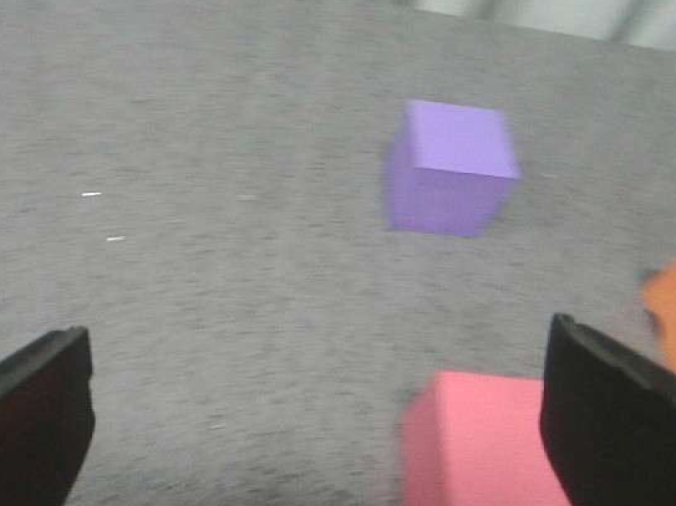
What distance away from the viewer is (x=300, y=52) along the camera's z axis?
0.49m

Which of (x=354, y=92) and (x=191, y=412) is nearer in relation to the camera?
(x=191, y=412)

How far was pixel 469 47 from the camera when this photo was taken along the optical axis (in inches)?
21.24

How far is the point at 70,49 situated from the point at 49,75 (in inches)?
1.28

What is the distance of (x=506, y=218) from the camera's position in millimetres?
425

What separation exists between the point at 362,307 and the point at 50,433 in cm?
28.2

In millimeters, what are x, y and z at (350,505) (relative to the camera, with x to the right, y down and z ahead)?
(6, 119, 296)

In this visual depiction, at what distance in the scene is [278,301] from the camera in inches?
13.82

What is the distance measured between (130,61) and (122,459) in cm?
29.2

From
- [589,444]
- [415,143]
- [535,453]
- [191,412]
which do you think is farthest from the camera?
[415,143]

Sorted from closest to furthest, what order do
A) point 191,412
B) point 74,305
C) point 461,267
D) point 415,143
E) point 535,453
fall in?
point 535,453 → point 191,412 → point 74,305 → point 415,143 → point 461,267

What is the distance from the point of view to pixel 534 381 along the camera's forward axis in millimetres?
285

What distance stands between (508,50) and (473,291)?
273 mm

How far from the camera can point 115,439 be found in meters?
0.29

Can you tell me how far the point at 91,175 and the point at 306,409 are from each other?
19.8 centimetres

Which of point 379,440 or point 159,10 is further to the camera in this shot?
point 159,10

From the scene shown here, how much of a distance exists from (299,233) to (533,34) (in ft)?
1.12

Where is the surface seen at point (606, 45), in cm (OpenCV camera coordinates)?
(25.5, -19.8, 58.6)

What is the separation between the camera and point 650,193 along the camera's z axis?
0.47 meters

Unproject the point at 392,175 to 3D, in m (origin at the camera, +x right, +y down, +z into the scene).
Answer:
(0.036, -0.051, 0.405)

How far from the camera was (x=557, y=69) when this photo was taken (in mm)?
546

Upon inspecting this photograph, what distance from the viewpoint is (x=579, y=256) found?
0.42 m

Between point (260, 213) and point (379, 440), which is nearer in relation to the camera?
point (379, 440)
